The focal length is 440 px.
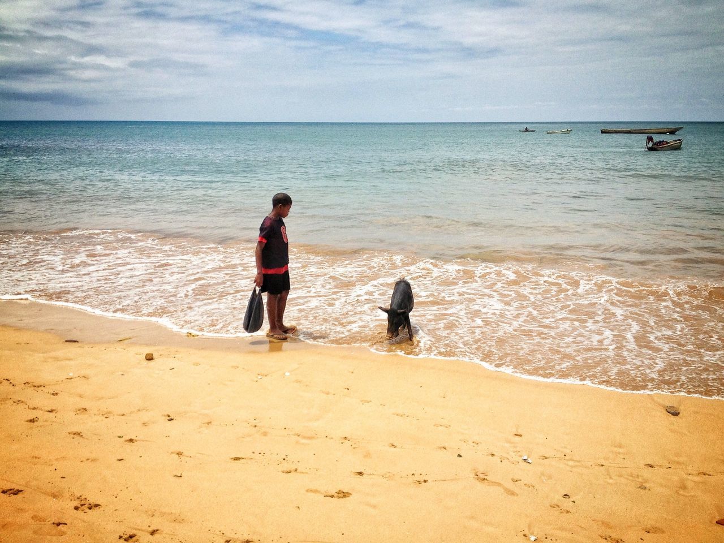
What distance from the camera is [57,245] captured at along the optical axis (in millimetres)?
11664

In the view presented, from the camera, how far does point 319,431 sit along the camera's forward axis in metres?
4.05

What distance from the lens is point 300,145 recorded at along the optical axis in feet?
211

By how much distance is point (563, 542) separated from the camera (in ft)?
9.45

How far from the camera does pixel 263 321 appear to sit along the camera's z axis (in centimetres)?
717

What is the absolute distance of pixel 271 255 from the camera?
635cm

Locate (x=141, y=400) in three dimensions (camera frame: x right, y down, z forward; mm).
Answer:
(-2257, 1318, 4504)

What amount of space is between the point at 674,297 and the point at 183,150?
179 feet

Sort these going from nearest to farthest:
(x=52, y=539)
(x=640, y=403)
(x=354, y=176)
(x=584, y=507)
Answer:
(x=52, y=539) → (x=584, y=507) → (x=640, y=403) → (x=354, y=176)

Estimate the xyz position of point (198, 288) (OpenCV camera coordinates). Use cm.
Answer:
(-318, 32, 854)

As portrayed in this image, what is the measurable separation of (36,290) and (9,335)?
2.43m

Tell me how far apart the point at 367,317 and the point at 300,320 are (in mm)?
1115

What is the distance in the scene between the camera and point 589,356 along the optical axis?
19.6 feet

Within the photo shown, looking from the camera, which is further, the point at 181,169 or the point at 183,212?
the point at 181,169

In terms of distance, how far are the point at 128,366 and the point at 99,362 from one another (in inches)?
16.1

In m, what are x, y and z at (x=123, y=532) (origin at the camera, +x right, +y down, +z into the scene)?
(-1.49, 1.62, 2.73)

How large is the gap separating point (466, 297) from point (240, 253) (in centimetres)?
594

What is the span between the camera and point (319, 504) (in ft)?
10.1

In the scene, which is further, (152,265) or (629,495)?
(152,265)

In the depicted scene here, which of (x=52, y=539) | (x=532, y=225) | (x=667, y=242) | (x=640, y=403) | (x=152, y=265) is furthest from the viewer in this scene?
(x=532, y=225)

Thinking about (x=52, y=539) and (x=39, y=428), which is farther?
(x=39, y=428)

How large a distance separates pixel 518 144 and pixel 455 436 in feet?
236

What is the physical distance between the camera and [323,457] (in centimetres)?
365
